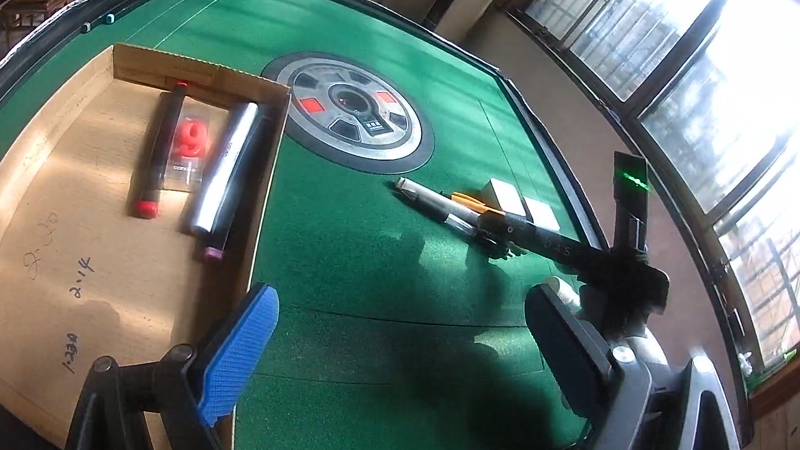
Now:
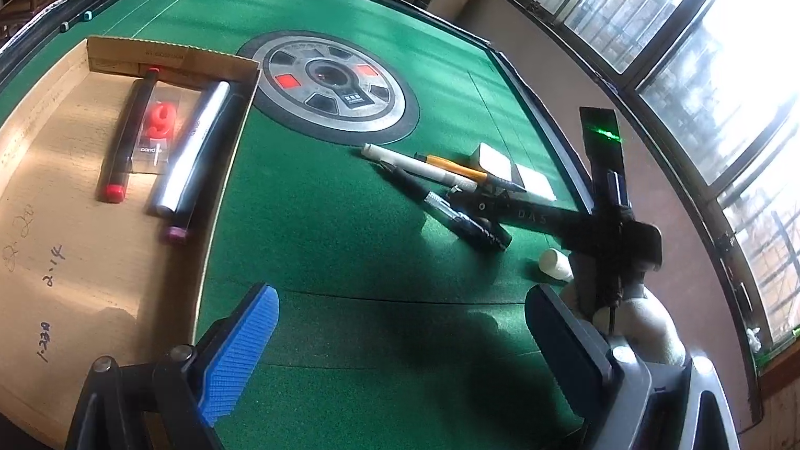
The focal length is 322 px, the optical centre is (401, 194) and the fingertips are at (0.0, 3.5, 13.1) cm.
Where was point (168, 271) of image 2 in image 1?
[202, 291]
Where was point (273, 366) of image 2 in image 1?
[303, 381]
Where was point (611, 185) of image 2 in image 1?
[631, 229]
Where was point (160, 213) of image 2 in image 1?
[194, 233]
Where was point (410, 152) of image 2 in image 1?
[426, 181]
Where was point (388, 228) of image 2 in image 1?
[407, 254]
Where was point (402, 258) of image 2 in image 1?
[419, 284]
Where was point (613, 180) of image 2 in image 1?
[633, 225]
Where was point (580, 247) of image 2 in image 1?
[591, 282]
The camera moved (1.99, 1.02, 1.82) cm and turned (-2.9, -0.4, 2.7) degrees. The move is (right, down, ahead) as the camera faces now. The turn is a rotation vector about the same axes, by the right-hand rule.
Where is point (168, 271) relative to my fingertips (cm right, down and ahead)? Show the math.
Same point in image 1: (202, 291)
Lens distortion: too large to triangulate
Depth ≈ 14.8 cm
Right of the camera ≈ -13.7 cm
Down from the camera ≈ 4.5 cm
Offset = (right, down, depth) − fingertips = (-13.7, 4.5, 14.8) − (0.0, 3.5, 13.1) = (-13.7, 1.0, 1.7) cm
If I closed now, would that point be between the fingertips? no
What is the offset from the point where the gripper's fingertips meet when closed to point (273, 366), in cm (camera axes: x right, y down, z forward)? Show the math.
Same point in image 1: (303, 381)
Lens distortion: too large to triangulate
Depth ≈ 15.3 cm
Right of the camera ≈ -7.3 cm
Down from the camera ≈ 9.8 cm
Offset = (right, down, depth) − fingertips = (-7.3, 9.8, 15.3) − (0.0, 3.5, 13.1) = (-7.3, 6.3, 2.2) cm
If I closed now, would that point be between the fingertips? no
